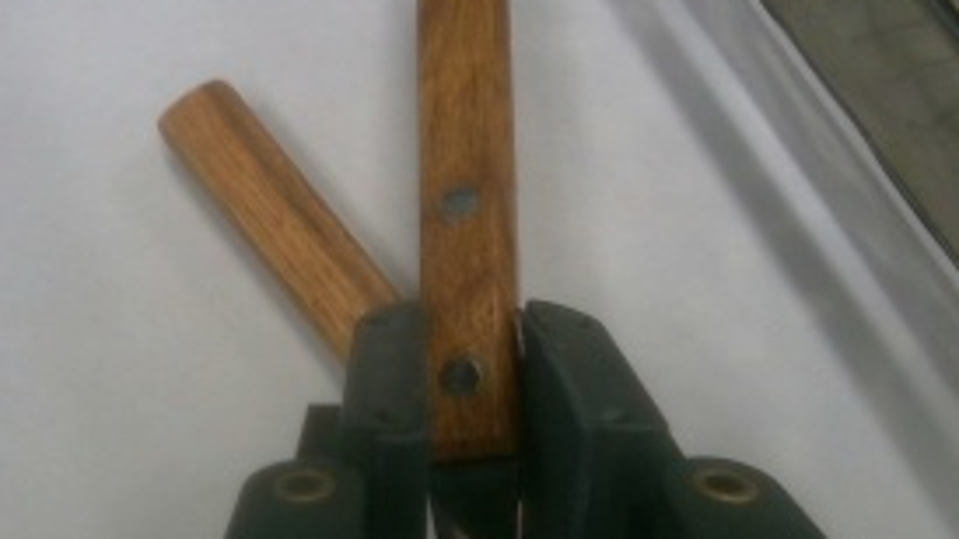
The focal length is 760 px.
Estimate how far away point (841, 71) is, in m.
0.130
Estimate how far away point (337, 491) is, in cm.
6.6
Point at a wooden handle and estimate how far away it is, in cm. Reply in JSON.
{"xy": [218, 138], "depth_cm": 13.7}
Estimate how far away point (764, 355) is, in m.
0.125
